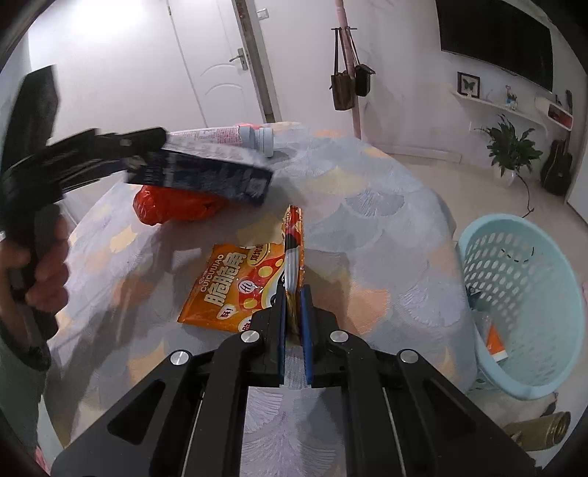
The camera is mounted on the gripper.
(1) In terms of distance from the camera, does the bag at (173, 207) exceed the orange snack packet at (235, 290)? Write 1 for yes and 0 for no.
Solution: 1
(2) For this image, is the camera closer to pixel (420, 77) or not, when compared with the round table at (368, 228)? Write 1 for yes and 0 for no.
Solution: 0
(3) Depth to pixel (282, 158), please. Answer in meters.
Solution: 0.271 m
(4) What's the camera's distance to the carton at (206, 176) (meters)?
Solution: 0.176 m
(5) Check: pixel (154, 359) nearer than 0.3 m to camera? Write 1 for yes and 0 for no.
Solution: 1
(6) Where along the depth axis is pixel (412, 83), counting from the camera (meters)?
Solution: 1.154 m
